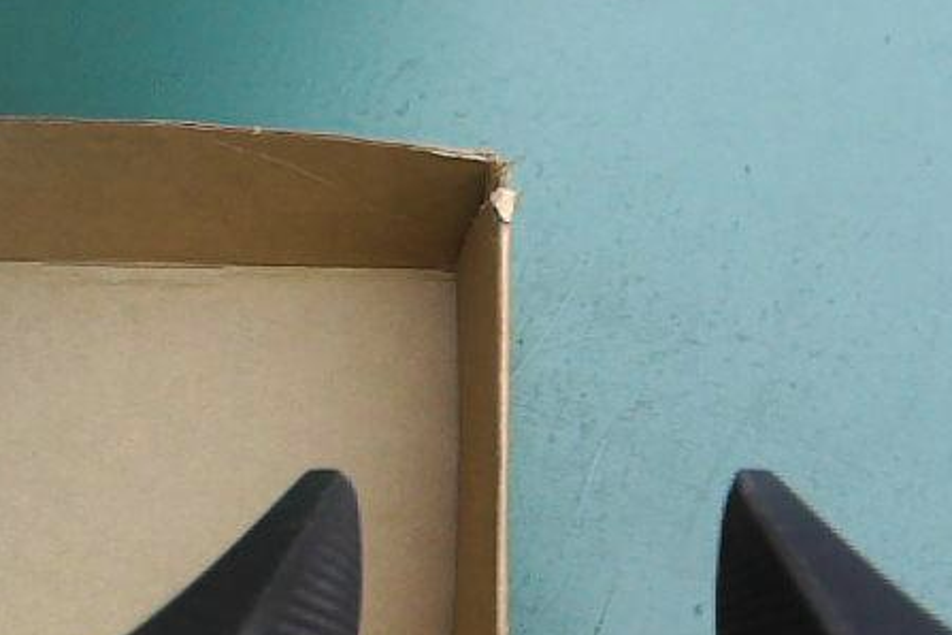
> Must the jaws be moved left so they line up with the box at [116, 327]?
yes
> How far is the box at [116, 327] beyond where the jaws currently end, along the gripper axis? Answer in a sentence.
Along where the gripper points, the separation between its tips and the box at [116, 327] is 225 millimetres.
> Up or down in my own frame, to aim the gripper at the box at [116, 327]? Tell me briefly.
It's down.
